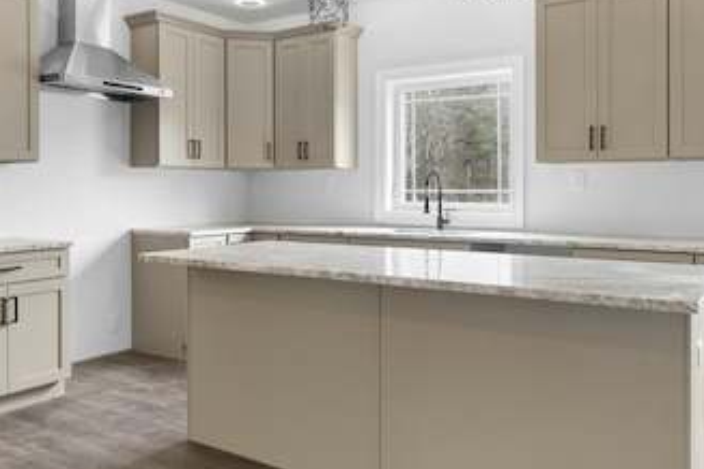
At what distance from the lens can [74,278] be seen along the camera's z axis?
4672 mm

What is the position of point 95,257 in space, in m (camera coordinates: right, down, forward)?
(-1.84, 0.16, 4.83)

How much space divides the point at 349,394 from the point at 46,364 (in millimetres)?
2086

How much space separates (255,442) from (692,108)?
294cm

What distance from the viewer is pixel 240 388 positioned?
300cm

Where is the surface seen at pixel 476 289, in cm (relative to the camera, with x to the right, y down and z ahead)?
(38, 17, 209)

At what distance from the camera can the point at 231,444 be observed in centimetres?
304

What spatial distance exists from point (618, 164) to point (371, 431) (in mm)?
2681

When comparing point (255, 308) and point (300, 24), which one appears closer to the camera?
point (255, 308)

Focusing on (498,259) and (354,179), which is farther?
(354,179)

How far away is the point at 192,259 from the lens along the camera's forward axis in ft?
9.33

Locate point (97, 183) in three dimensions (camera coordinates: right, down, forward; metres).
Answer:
(-1.83, -0.36, 4.83)

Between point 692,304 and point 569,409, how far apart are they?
545 mm

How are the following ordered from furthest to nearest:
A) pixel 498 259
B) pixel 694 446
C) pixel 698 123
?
pixel 698 123 > pixel 498 259 > pixel 694 446

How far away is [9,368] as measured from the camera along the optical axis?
3619 mm

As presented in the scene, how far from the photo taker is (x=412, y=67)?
5.24m

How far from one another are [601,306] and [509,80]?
3.11 metres

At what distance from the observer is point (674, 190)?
4.23m

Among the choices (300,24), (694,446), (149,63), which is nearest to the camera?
(694,446)

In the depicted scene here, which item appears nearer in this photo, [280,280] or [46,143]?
[280,280]

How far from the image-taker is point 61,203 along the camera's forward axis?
4565 millimetres

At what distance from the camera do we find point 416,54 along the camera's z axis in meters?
5.22

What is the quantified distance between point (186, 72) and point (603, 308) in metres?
3.87
